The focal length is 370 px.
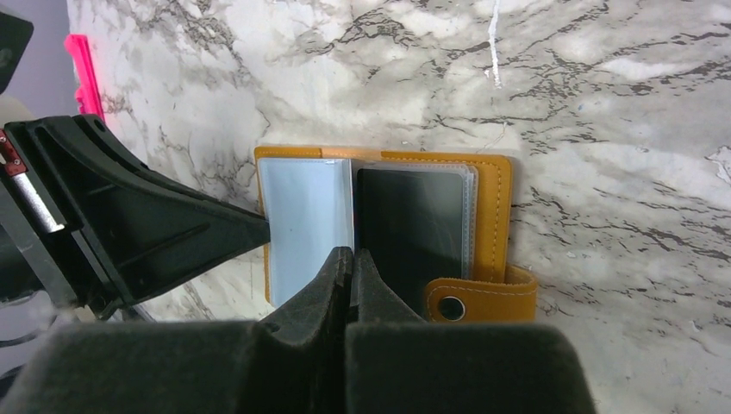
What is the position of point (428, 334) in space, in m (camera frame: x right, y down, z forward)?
(0.005, 0.011, 0.033)

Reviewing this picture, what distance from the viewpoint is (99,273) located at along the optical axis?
0.185 meters

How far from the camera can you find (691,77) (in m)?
0.103

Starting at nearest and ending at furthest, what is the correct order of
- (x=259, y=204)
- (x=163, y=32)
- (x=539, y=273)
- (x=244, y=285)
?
(x=539, y=273) < (x=259, y=204) < (x=244, y=285) < (x=163, y=32)

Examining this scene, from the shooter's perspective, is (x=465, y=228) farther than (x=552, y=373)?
Yes

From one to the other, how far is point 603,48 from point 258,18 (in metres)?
0.183

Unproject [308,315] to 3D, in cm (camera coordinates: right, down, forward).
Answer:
(-1.3, 2.3, 8.2)

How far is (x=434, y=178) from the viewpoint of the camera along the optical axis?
0.152 metres

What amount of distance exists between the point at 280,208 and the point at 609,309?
16.3 centimetres

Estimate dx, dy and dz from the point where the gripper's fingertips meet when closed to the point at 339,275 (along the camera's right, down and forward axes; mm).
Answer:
(-3, 1, -38)

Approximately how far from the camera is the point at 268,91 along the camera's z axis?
8.75 inches

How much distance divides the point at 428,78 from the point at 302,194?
9.0cm

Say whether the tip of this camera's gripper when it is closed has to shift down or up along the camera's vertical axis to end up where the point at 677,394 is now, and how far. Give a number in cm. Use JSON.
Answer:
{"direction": "down", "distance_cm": 4.0}

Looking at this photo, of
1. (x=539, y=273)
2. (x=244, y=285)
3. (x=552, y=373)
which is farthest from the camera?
(x=244, y=285)

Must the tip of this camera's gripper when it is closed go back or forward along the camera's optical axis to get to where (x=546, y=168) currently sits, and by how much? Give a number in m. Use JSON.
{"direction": "back", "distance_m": 0.018}

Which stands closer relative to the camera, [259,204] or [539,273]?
[539,273]

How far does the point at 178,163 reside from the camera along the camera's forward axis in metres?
0.312

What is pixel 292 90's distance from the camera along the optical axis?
209mm

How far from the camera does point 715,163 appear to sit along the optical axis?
0.103 metres

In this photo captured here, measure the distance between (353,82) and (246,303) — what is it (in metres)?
0.183

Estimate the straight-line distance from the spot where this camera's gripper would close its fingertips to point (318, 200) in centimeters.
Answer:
5.5

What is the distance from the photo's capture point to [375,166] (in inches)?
6.82

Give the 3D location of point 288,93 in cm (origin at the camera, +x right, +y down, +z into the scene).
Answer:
(-4.5, -6.5, 21.1)

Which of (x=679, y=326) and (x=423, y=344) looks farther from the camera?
(x=679, y=326)

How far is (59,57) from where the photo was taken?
0.475m

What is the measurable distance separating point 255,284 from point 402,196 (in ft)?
0.497
